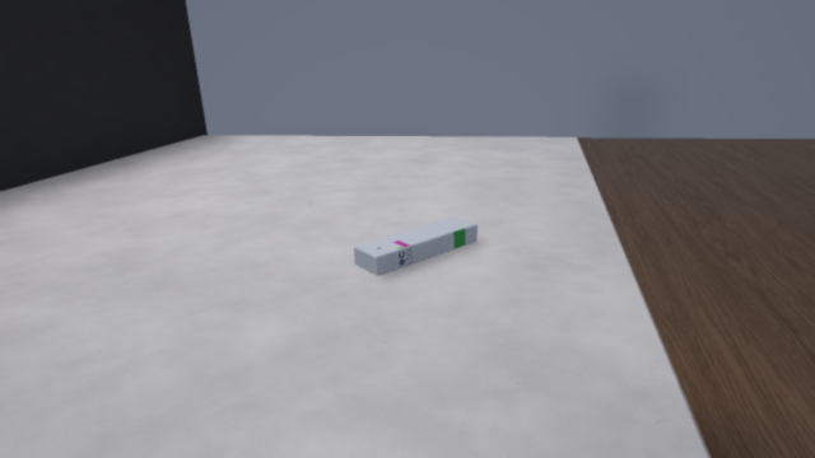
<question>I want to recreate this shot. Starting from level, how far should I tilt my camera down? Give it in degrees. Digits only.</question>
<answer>20</answer>
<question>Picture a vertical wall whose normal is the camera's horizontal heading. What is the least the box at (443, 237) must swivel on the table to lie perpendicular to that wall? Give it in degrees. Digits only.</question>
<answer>52</answer>
